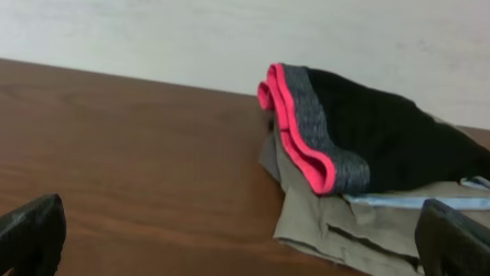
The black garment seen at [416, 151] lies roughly 35.3cm from the fingertips.
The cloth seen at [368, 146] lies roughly 32.3cm from the fingertips.
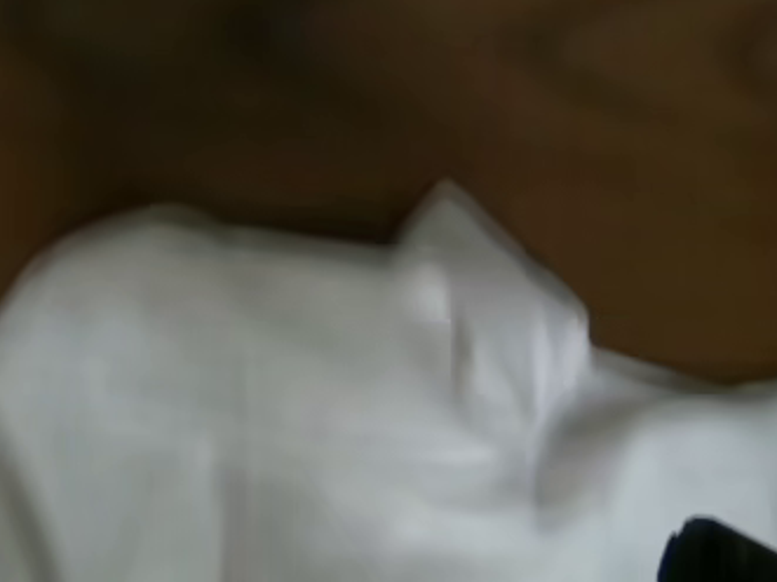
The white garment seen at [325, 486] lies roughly 17.3cm from the fingertips.
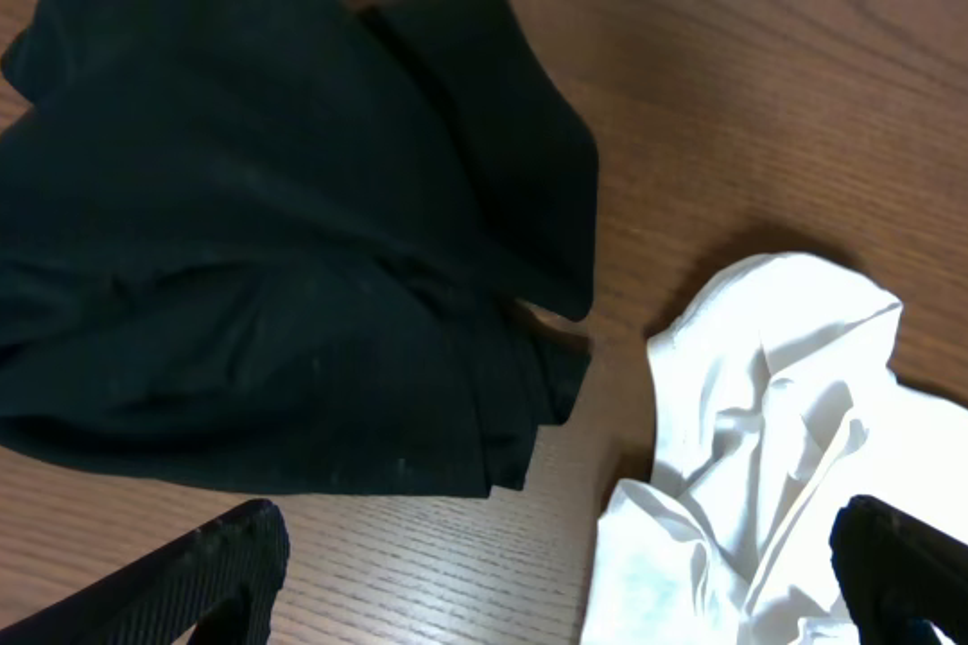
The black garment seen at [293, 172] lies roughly 21.2cm from the fingertips.
